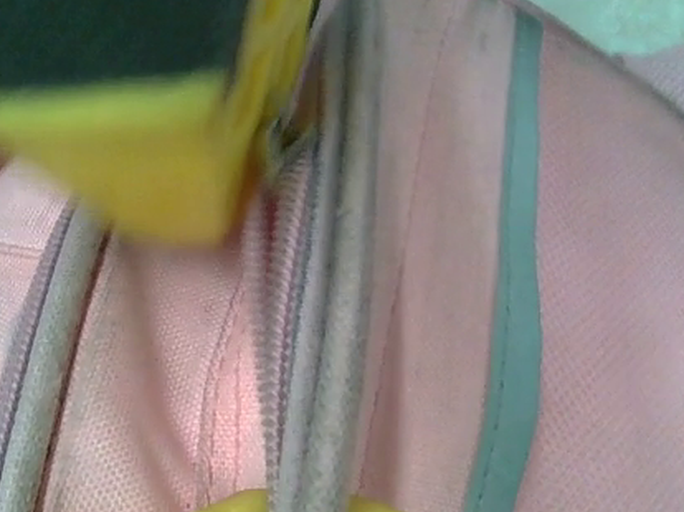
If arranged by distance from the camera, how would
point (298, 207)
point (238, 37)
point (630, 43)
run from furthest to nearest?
point (630, 43) > point (298, 207) > point (238, 37)

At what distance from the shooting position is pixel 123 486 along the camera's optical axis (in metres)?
0.102

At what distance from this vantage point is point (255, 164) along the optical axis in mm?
105

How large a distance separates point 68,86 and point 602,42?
0.349m

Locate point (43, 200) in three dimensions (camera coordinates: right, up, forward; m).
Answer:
(-0.063, 0.012, 0.133)

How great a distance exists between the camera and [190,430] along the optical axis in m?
0.112

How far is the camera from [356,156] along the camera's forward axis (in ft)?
0.315

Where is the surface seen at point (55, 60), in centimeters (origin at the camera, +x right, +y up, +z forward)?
(-3.2, 2.2, 7.1)

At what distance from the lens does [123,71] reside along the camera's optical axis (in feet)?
0.234

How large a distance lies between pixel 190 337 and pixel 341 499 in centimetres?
5.3

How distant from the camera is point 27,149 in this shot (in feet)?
0.266

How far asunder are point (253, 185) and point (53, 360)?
0.045 m

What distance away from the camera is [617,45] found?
0.366m

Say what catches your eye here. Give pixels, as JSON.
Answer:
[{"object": "backpack", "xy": [627, 312]}]

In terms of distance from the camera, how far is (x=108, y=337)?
112mm

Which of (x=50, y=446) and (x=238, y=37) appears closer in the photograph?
(x=238, y=37)

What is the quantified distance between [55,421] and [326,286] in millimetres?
54

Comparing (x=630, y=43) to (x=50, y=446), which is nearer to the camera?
(x=50, y=446)
